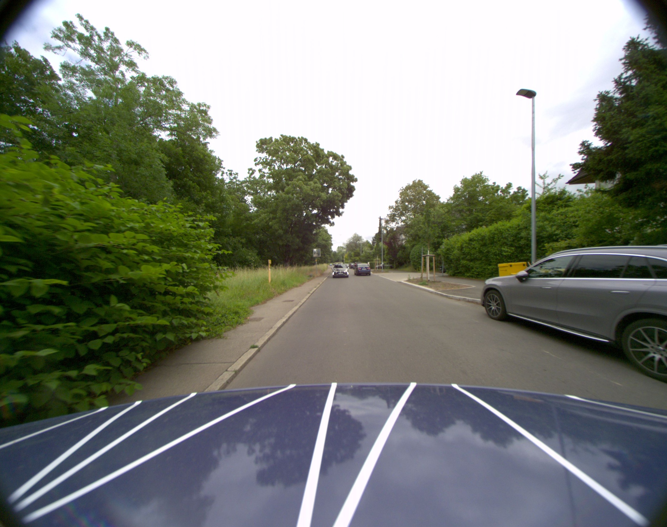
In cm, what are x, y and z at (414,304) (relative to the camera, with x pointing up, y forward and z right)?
(-147, 892, 304)

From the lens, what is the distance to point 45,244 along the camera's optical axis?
73.1 inches

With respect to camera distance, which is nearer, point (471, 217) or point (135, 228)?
point (135, 228)

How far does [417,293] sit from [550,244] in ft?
20.9

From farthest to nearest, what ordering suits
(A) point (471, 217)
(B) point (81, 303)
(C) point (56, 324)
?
(A) point (471, 217) → (C) point (56, 324) → (B) point (81, 303)

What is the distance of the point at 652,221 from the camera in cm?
588

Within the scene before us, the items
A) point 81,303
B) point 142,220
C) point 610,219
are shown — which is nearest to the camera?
point 81,303

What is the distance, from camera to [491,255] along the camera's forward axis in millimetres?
15717

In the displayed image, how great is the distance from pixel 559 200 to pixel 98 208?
21.5 meters

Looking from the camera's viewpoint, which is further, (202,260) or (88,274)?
(202,260)

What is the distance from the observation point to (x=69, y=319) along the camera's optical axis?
2177mm

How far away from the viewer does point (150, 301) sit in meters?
2.70

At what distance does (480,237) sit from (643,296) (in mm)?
14955

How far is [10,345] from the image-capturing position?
1680mm

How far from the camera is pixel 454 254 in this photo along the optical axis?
782 inches

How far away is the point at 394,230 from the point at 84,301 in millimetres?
40814

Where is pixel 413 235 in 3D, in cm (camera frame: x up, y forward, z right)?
(412, 3115, 1053)

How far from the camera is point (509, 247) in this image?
1390 centimetres

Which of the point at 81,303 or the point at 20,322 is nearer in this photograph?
the point at 20,322

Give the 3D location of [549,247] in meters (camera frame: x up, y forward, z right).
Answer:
(0.75, 9.48, 8.70)

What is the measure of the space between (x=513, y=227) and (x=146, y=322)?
1634cm

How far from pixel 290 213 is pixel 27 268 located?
2408 centimetres

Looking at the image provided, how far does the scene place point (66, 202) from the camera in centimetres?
209
